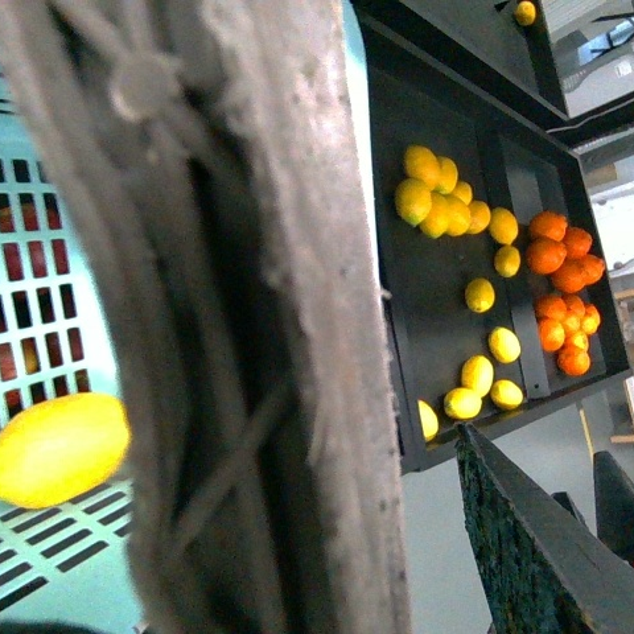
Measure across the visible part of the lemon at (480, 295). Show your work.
Physical span ≈ 6.2 cm
Edge pixels: (480, 278), (480, 312)
Span in pixels = 312 − 278 = 34 px
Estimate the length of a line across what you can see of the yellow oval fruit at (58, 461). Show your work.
Physical span ≈ 5.2 cm
Edge pixels: (42, 403), (68, 498)
Span in pixels = √((68 − 42)² + (498 − 403)²) = 98 px
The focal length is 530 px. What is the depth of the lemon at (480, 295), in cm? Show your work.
Distance = focal length × physical span / span in pixels = 530 × 6.2 / 34 = 96.6 cm
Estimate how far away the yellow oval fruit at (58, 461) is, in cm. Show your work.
Distance = focal length × physical span / span in pixels = 530 × 5.2 / 98 = 28.1 cm
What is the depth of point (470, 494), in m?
0.091
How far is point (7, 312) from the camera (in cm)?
30.0
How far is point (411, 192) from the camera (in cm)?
87.9
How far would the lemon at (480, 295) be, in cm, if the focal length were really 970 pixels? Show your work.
Distance = focal length × physical span / span in pixels = 970 × 6.2 / 34 = 176.9 cm
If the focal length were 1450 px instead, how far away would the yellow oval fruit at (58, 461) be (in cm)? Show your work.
Distance = focal length × physical span / span in pixels = 1450 × 5.2 / 98 = 76.9 cm
